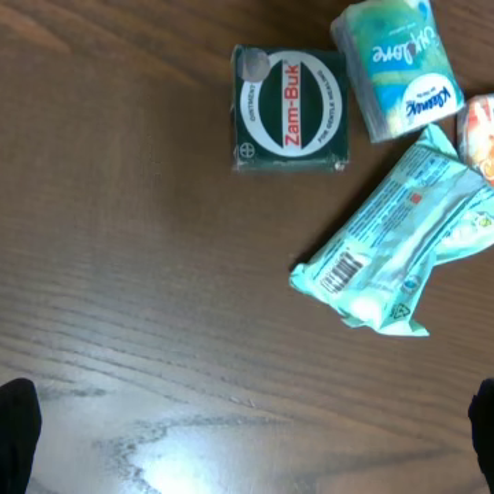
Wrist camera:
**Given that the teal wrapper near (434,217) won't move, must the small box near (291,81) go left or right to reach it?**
right

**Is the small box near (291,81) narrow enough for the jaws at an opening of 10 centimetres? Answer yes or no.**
yes

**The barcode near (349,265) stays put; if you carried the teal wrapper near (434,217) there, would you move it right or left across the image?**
left

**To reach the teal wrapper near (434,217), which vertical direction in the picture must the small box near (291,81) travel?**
down

